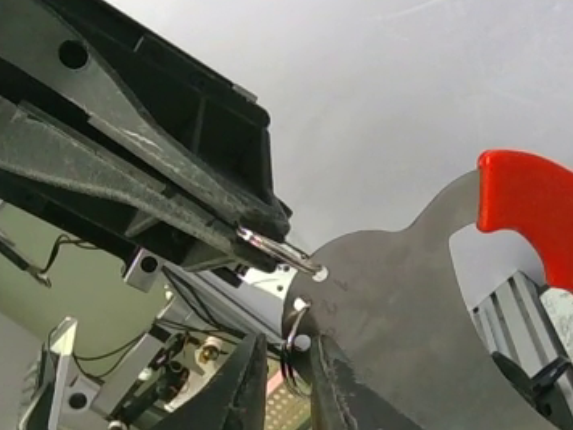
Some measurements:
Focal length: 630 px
The depth of pixel 485,321 is 78 centimeters.
From the viewpoint of this photo, pixel 90,285 is 258 centimeters away.
Taking depth into account, pixel 255,240 and pixel 2,376 are 259 centimeters apart.
